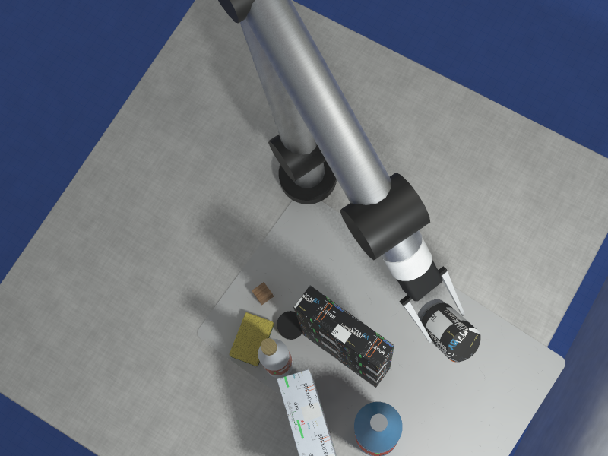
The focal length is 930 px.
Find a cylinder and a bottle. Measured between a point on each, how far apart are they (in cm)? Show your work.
Cylinder: pixel (289, 325), depth: about 196.7 cm
Bottle: pixel (275, 358), depth: about 179.6 cm
Gap across the image: about 5.1 cm
Depth gap = 196.7 - 179.6 = 17.1 cm
Total distance = sqrt(gap across the image^2 + depth gap^2) = sqrt(5.1^2 + 17.1^2) = 17.8 cm
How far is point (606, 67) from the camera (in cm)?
283.4
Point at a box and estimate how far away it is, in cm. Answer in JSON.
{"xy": [343, 336], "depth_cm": 167.4}
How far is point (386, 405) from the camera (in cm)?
169.3
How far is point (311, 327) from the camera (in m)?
1.79
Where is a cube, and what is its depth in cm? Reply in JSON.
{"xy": [262, 293], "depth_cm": 198.1}
